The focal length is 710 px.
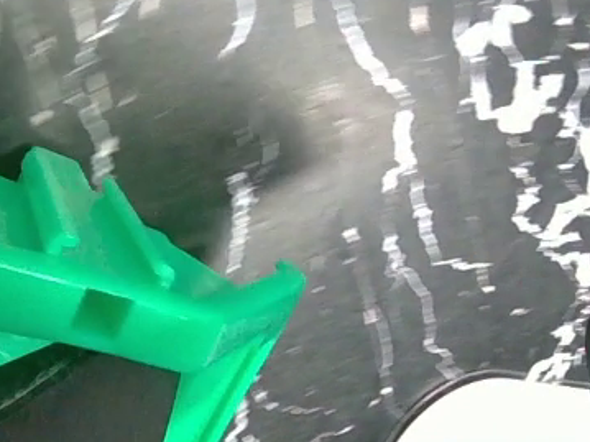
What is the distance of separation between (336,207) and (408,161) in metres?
0.03

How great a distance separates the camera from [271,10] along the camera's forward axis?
17.5 centimetres

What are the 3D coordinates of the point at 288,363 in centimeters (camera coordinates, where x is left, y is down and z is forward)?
(0.1, 4.2, 21.3)

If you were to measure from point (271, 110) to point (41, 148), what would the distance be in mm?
55

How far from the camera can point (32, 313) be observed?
0.355ft

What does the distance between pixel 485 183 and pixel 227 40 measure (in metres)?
0.09

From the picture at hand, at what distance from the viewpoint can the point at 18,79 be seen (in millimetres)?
161

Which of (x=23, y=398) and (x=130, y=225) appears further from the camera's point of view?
(x=130, y=225)

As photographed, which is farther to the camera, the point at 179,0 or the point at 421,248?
the point at 421,248

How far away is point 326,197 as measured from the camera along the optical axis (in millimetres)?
198

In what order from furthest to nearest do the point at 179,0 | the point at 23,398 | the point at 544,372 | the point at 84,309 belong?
the point at 544,372, the point at 179,0, the point at 84,309, the point at 23,398

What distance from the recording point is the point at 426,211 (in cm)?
21.3

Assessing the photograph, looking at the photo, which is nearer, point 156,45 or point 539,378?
point 156,45

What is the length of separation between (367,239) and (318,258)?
0.63 inches

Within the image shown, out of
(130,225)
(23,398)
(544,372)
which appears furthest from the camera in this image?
(544,372)

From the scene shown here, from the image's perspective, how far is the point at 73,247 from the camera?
12.2 cm

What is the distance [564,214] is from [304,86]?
0.11 meters

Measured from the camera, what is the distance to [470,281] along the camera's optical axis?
0.752ft

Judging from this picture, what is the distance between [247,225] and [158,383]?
6.5cm

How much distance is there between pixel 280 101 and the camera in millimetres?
184

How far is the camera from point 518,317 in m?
0.24

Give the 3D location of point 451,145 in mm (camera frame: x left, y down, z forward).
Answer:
(-47, -23, 208)

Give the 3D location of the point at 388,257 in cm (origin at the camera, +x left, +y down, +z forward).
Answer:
(-2.9, 1.1, 21.3)
